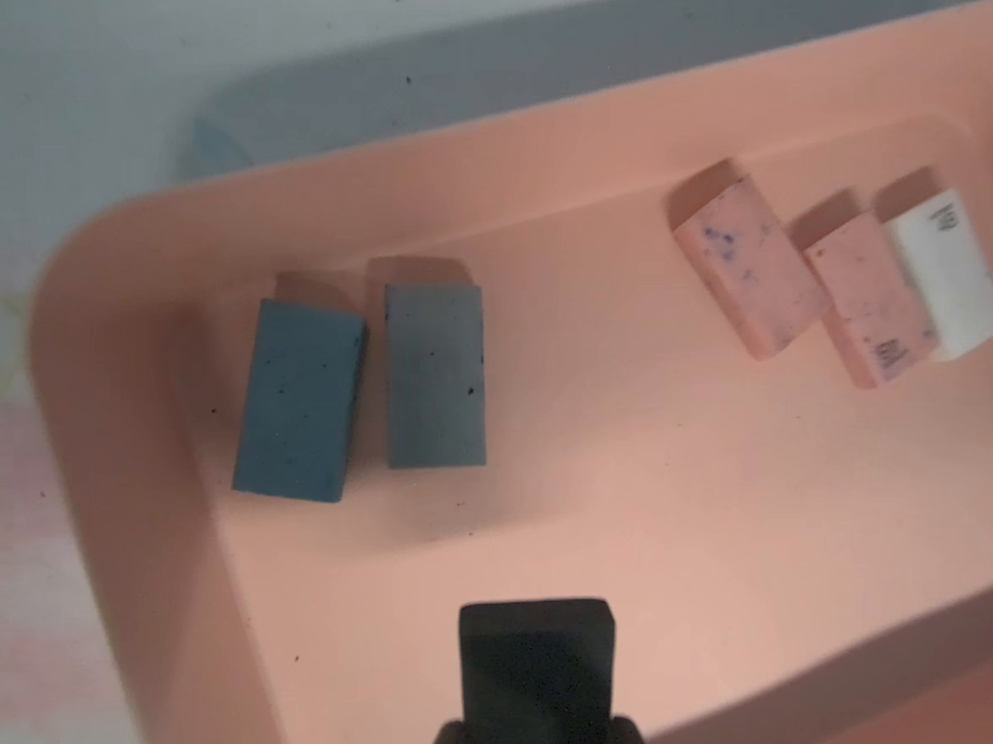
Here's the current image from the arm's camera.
Operator: If the salmon-pink storage box @ (931, 585) were pushed directly away from the centre of the photo, which way would it move in the image, right or left?
Robot: Right
Operator: Would nudging the camera rightward bring the blue eraser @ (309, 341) closer to the middle of the view?
Robot: No
